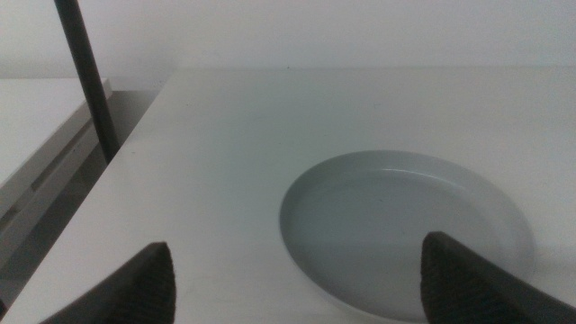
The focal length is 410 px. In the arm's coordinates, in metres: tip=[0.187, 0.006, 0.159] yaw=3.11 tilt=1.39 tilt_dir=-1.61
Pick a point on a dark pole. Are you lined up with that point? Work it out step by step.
Dark pole: pixel (83, 61)
Going straight down, the gripper lands: below the picture
Error right in the picture ≈ -0.196 m
Error up in the picture ≈ 0.305 m
Picture right, in the arm's axes = (cos(yaw), sin(yaw)) = (cos(3.11), sin(3.11)) = (-1.000, 0.032)
Picture up, in the arm's axes = (-sin(yaw), cos(yaw)) = (-0.032, -1.000)
Move = error right × picture right + error up × picture up = -0.196 × (-1.000, 0.032) + 0.305 × (-0.032, -1.000) = (0.186, -0.311) m
Goal = tip + move = (0.187, 0.006) + (0.186, -0.311) = (0.373, -0.305) m
Length of the move = √(0.186² + (-0.311)²) = 0.362 m
Lined up (within 0.02 m)? 0.362 ≥ 0.02, so no
